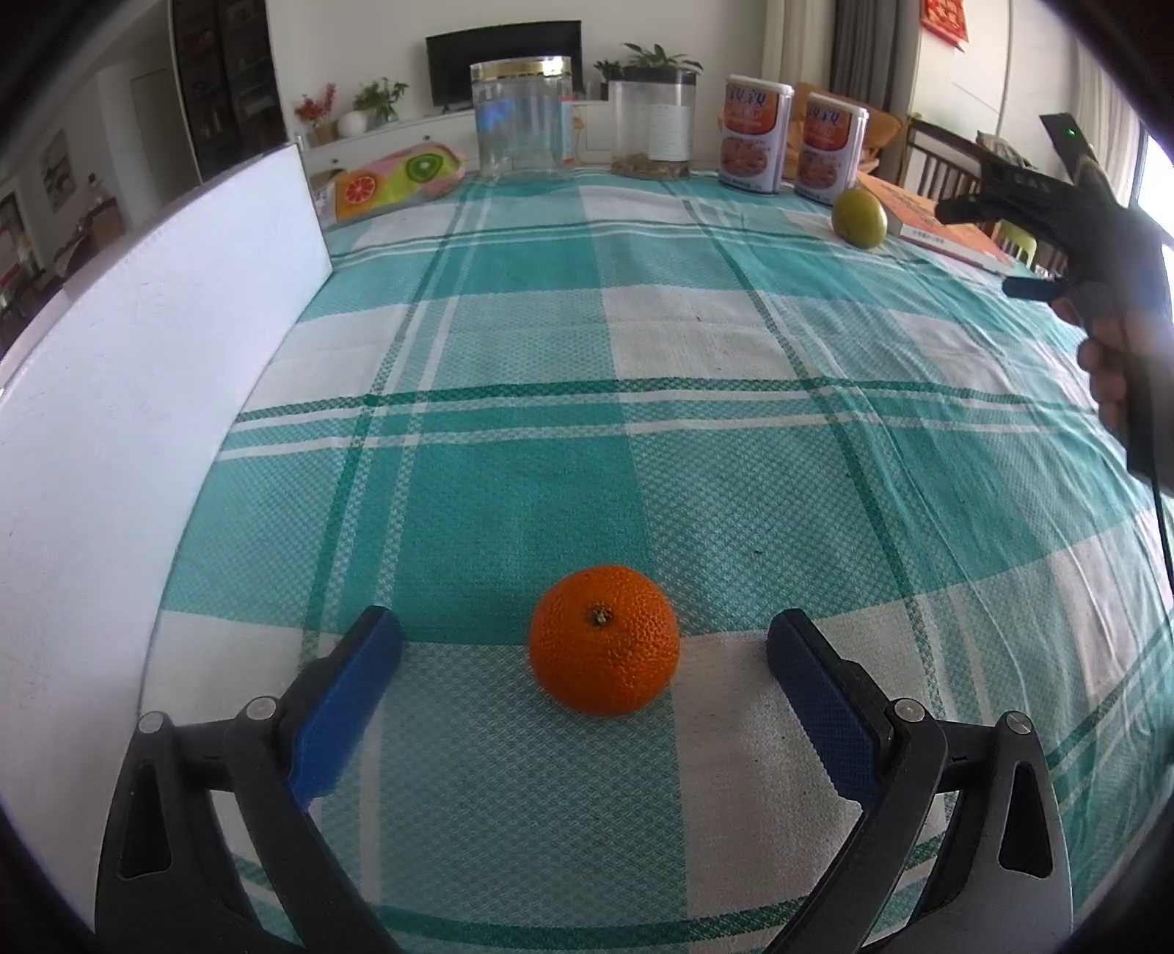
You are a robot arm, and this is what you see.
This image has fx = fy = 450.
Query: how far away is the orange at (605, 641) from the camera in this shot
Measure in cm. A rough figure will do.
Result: Depth: 9 cm.
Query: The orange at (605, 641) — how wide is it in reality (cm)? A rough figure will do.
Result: 3 cm, roughly.
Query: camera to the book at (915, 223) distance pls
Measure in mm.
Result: Maybe 300 mm.
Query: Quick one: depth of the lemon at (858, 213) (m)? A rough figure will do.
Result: The depth is 0.26 m.
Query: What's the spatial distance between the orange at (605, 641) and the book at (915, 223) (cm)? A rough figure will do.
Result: About 49 cm.
